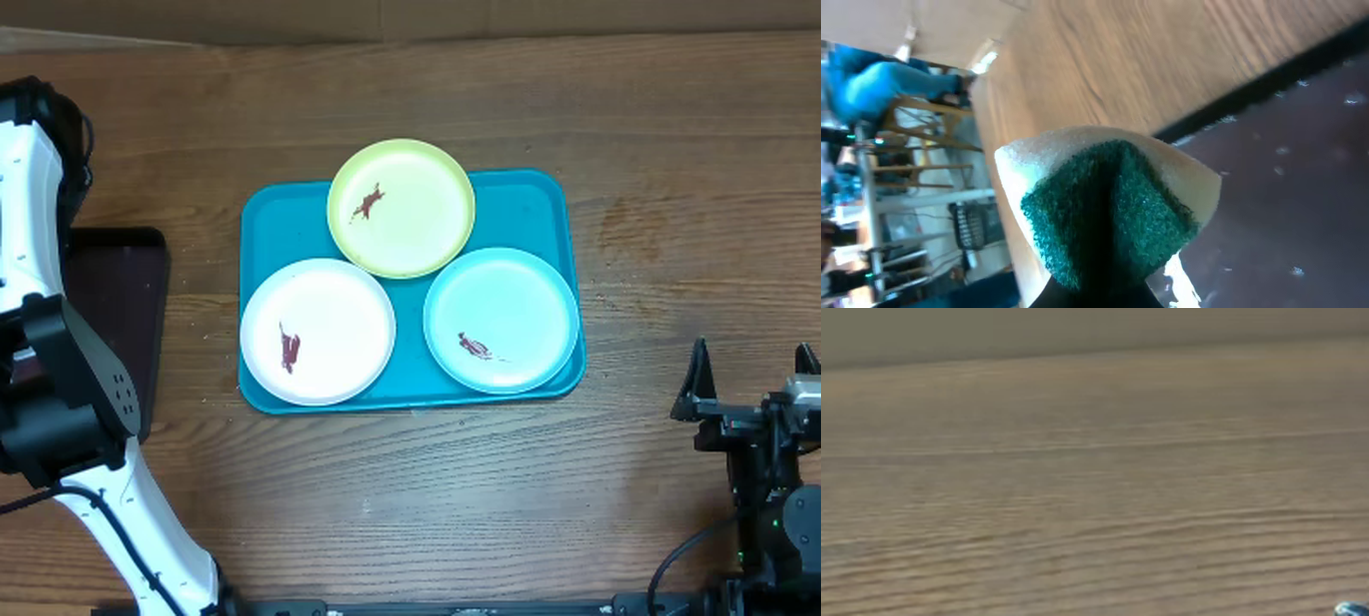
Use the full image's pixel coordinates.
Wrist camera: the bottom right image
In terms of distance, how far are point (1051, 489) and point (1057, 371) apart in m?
0.181

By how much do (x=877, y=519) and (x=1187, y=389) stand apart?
0.908 ft

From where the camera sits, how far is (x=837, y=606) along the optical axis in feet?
1.149

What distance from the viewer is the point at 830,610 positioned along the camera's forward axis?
347 mm

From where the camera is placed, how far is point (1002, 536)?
1.330 feet

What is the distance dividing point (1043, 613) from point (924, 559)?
77 mm

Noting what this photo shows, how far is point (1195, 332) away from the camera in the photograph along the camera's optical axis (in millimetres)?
645

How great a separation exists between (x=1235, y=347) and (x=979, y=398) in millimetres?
246

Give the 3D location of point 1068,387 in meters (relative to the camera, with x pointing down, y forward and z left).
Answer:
(-0.062, 0.572, 0.023)

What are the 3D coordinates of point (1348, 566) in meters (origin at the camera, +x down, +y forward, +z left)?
(0.053, 0.397, -0.132)

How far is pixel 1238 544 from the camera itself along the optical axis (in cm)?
40.8

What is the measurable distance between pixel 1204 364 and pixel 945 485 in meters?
0.274

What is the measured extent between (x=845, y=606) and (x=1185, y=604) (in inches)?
6.82

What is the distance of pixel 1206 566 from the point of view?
391mm

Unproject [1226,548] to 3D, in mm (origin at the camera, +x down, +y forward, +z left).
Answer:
(47, 404, -70)

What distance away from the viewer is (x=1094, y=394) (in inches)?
22.08

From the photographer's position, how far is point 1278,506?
17.31 inches

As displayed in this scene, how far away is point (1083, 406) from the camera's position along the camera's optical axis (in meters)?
0.543
